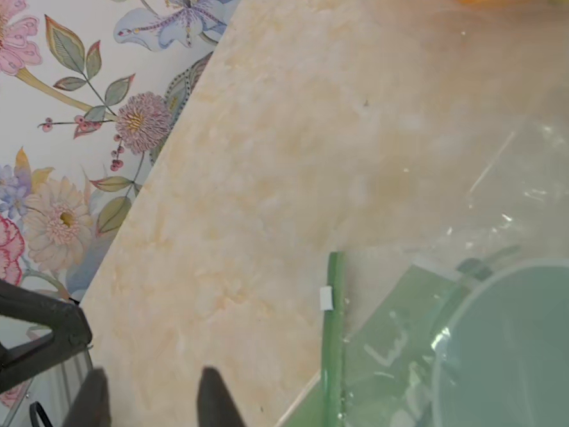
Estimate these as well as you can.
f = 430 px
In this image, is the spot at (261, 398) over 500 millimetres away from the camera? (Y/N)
N
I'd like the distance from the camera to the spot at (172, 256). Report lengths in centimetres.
It's 46.2 centimetres away.
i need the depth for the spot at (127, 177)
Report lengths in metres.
It's 0.631 metres away.
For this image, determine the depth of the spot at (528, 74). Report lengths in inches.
I'd say 11.1 inches.
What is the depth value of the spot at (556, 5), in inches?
It's 11.2 inches away.
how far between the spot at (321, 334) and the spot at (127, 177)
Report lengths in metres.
Just about 0.432 metres.
